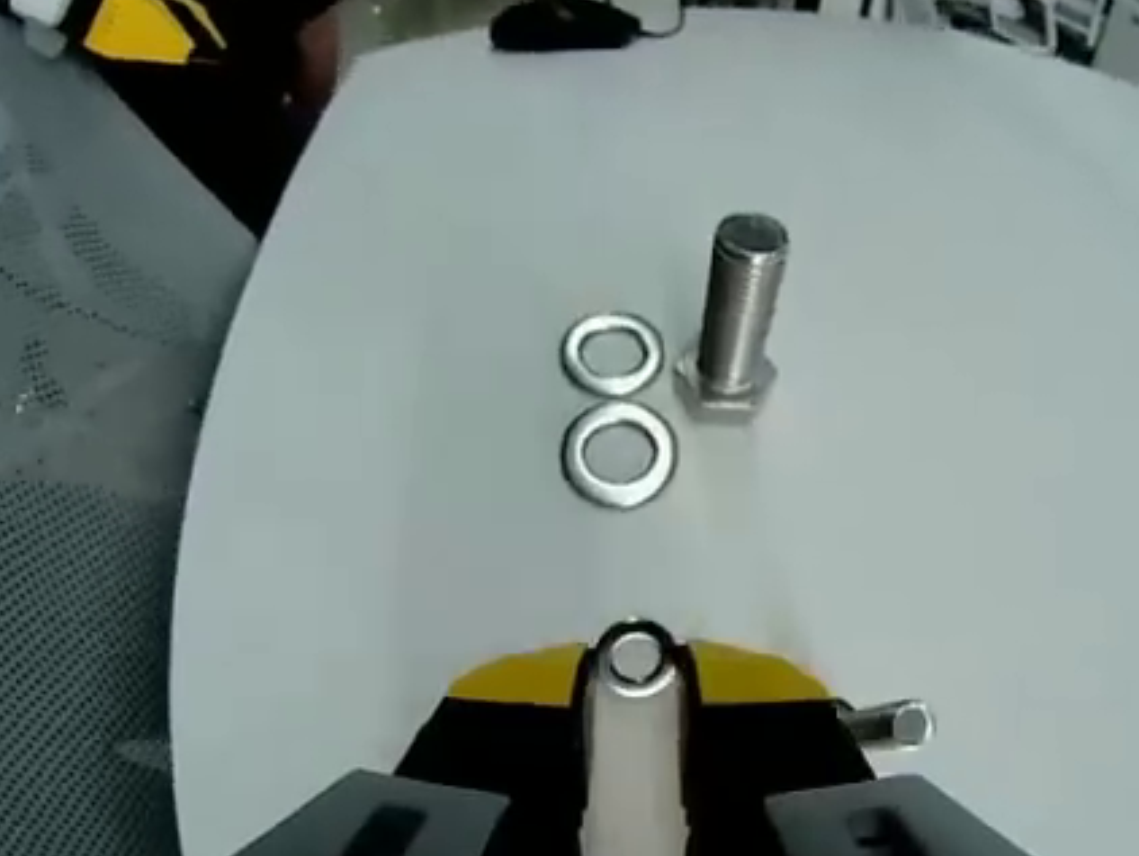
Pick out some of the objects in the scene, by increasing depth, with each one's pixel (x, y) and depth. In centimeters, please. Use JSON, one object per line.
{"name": "large silver bolt", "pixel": [900, 722], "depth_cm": 7.6}
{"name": "silver metal washer", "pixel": [638, 665], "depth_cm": 14.0}
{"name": "large silver bolt", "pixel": [727, 376], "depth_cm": 16.9}
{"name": "silver metal washer", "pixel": [589, 422], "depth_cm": 18.3}
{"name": "silver metal washer", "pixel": [622, 387], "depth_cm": 19.1}

